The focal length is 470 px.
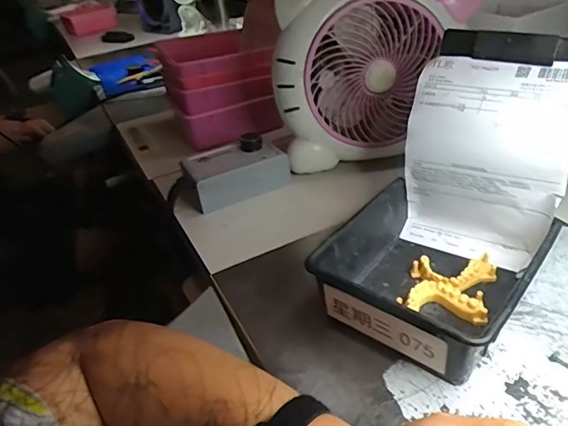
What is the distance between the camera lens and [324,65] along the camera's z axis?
1.985 ft

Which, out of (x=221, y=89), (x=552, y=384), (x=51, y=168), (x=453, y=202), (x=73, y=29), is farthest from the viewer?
(x=73, y=29)

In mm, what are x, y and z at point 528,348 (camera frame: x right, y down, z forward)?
(203, 112, 394)

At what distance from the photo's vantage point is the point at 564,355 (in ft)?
1.254

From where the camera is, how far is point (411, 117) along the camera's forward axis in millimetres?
482

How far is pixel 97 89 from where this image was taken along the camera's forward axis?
1.074 m

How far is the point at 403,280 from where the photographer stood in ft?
1.542

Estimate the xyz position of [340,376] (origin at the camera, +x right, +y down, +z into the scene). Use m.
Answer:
(0.046, 0.134, 0.388)

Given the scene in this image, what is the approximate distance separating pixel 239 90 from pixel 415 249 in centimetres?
37.4

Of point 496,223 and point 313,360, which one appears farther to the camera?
point 496,223

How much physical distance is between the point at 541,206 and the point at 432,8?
0.295m

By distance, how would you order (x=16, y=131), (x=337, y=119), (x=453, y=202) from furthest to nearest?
(x=16, y=131) > (x=337, y=119) > (x=453, y=202)

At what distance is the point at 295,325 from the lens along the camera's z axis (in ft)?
1.438

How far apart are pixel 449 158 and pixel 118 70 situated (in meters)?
0.911

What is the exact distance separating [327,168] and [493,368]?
0.368 metres

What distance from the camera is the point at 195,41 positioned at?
749mm

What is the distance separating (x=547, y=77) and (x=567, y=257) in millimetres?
184

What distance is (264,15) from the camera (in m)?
0.844

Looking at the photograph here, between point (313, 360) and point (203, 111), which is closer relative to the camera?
point (313, 360)

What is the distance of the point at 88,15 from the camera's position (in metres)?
1.237

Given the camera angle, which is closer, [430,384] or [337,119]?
[430,384]

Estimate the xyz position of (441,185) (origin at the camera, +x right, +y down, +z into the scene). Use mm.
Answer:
(163, -29, 488)

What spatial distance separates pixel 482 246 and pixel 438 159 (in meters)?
0.104
